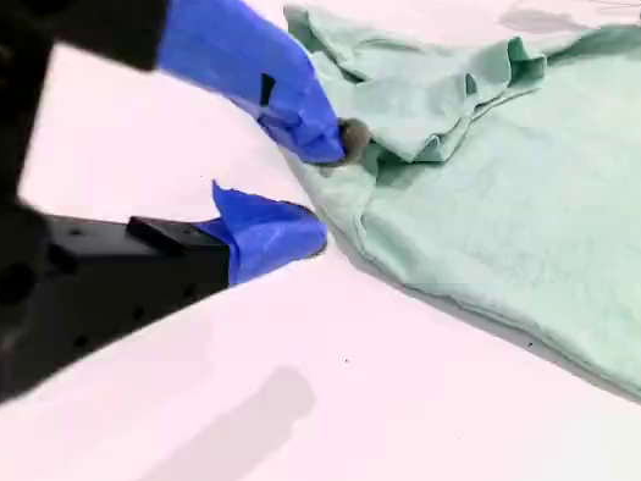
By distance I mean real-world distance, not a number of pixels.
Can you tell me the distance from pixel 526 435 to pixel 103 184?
29.6cm

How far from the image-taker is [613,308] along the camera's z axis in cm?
21.8

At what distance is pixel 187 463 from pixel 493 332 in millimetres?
142

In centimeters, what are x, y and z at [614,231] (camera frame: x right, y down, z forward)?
(15.7, -0.5, 24.7)

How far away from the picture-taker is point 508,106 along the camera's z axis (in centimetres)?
33.1

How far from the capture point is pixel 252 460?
0.19m

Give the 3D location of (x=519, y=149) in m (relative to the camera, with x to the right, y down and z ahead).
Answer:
(0.128, -0.059, 0.303)

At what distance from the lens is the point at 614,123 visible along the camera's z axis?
0.31 metres

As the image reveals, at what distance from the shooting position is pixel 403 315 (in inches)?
9.04

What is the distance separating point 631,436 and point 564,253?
0.311ft

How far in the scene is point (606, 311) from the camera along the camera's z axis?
0.713ft

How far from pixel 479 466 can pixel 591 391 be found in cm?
6.0

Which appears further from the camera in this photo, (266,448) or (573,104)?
(573,104)

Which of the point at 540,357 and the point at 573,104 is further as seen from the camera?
the point at 573,104

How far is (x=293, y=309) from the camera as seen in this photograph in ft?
0.79

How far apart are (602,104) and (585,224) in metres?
0.12

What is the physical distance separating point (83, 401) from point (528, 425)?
189 mm

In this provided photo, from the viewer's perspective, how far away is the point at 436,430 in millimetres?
186

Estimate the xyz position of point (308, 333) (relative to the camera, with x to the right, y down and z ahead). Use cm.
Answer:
(-0.6, 4.4, 22.8)

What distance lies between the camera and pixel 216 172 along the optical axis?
0.33m

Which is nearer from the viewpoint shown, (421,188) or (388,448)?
(388,448)
